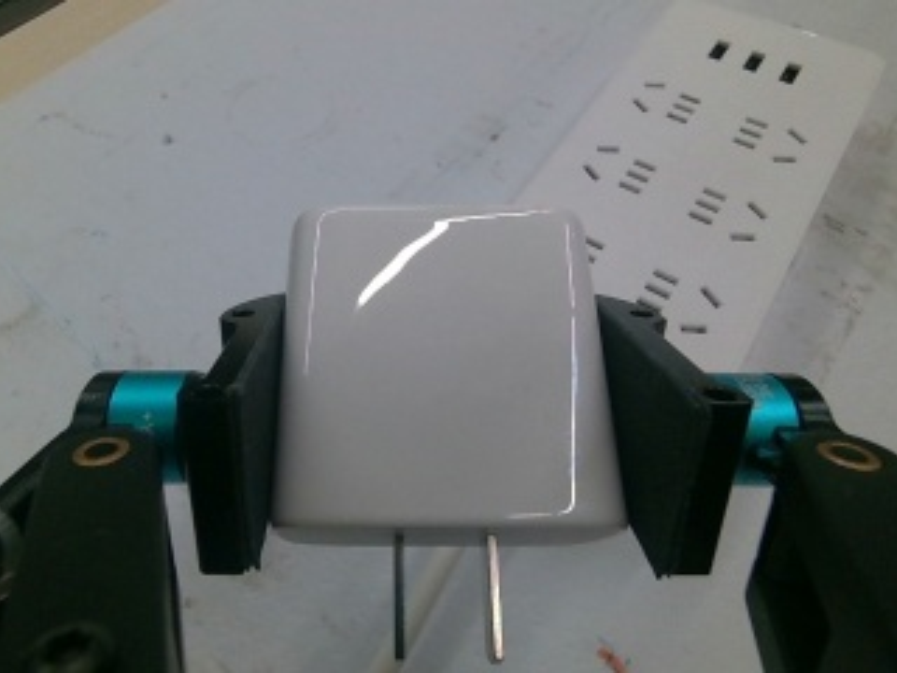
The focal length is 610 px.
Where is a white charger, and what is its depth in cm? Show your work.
Pixel: (449, 447)
Endpoints: (281, 434), (612, 434)
Apparent size = 612 - 281 = 331 px
Physical size ≈ 5.0 cm
Depth = focal length × physical size / apparent size = 610 × 5.0 / 331 = 9.2 cm
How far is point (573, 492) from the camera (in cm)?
8.7
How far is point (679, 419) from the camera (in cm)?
7.6
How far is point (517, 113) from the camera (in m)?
0.276
